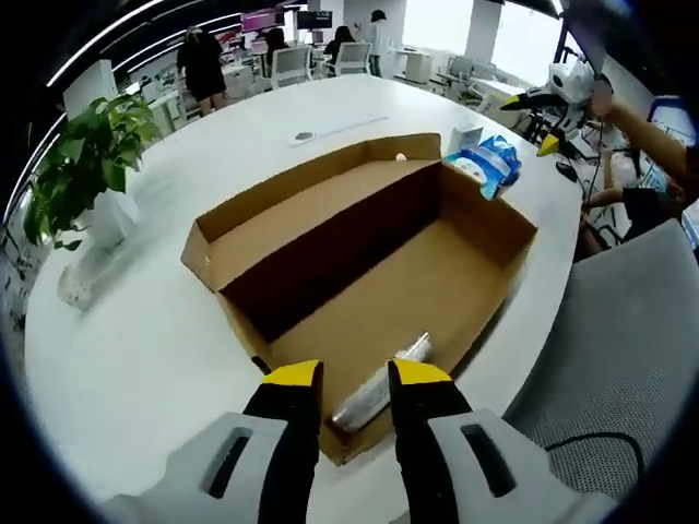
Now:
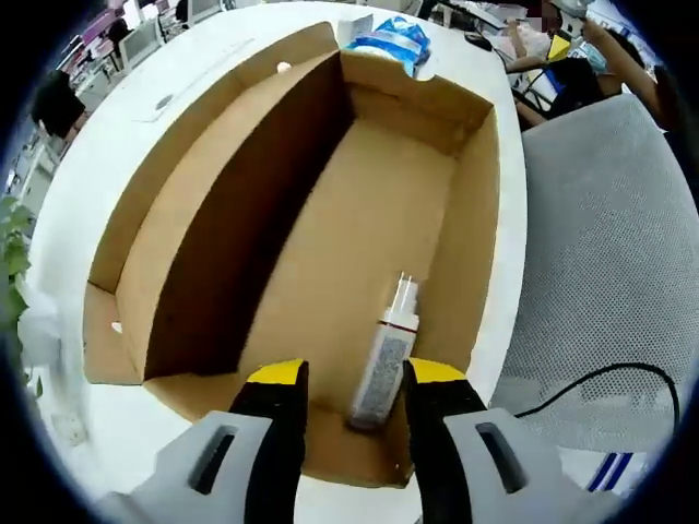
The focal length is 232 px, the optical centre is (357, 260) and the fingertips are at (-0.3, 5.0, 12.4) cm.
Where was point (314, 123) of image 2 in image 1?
[407, 209]
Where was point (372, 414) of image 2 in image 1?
[348, 421]
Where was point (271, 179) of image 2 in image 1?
[362, 236]
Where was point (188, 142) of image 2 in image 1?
[313, 181]
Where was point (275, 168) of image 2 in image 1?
[369, 230]
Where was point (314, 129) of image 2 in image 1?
[405, 213]
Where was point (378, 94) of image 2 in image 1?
[459, 203]
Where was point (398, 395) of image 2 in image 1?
[384, 409]
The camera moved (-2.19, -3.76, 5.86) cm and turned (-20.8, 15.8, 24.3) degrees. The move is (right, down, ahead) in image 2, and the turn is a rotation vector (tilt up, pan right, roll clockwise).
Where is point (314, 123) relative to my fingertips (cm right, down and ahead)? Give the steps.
Match in image 1: (407, 209)
Lens distortion: too large to triangulate
Depth by eye ≈ 17.7 cm
Right of the camera ≈ -3.9 cm
Down from the camera ≈ -12.1 cm
Offset = (right, down, depth) − fingertips = (-3.9, -12.1, 17.7) − (-0.3, 5.0, 12.4) = (-3.6, -17.1, 5.3) cm
Would closing now pinch that exact spot? no
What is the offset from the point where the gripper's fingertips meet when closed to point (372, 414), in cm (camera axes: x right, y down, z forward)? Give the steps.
Match in image 1: (348, 421)
Lens distortion: large, but it mostly cancels out here
Corrected for the turn = (348, 421) rotated by (20.8, -15.8, -24.3) degrees = (332, 324)
Parallax in y = 324 − 414 = -90 px
Pixels from centre = 324 − 260 = 64 px
Depth = (focal length × move down − pixels from centre × move ahead) ÷ parallax = (232 × (-3.76) − 64 × 5.86) ÷ (-90) = (-872.32 − 375.04) ÷ (-90) = -1247.36 ÷ (-90) = 13.9 cm
Right of the camera ≈ 1.1 cm
Down from the camera ≈ 11.0 cm
Offset = (right, down, depth) − fingertips = (1.1, 11.0, 13.9) − (-0.3, 5.0, 12.4) = (1.4, 6.0, 1.5) cm
Would closing now pinch that exact spot? no
